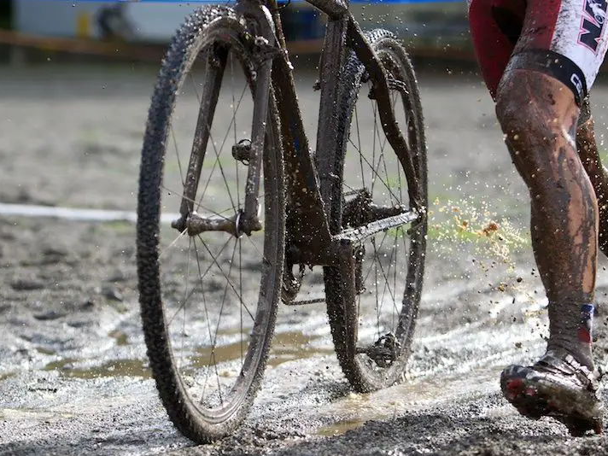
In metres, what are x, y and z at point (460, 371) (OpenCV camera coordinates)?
(0.54, 0.50, 8.50)

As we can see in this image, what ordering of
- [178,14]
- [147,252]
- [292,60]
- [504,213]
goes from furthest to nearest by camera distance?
[178,14]
[504,213]
[292,60]
[147,252]

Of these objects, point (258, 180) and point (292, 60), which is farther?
point (292, 60)

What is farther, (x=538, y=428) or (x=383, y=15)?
(x=383, y=15)

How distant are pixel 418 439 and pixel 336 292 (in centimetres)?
95

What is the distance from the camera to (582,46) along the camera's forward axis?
6.51 meters

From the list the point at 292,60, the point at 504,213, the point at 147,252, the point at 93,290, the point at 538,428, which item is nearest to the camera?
the point at 147,252

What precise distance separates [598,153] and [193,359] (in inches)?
71.1

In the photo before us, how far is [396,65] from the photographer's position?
27.9ft

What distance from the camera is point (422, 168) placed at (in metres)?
8.83

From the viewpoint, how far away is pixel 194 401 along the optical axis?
6.20 metres

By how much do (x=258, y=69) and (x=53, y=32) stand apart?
60867 mm

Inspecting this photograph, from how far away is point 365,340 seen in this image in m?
9.23

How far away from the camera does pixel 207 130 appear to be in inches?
248

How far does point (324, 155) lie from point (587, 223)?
1.22 meters

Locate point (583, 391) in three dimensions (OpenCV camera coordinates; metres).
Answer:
(0.69, 0.41, 6.07)

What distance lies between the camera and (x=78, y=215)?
14920 mm

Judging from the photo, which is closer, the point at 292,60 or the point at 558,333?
the point at 558,333

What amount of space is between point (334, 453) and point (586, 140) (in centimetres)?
173

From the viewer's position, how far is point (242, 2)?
21.2 ft

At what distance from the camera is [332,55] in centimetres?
746

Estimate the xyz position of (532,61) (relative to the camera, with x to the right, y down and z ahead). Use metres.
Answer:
(0.61, -0.44, 6.49)

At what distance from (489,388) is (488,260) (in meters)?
4.45
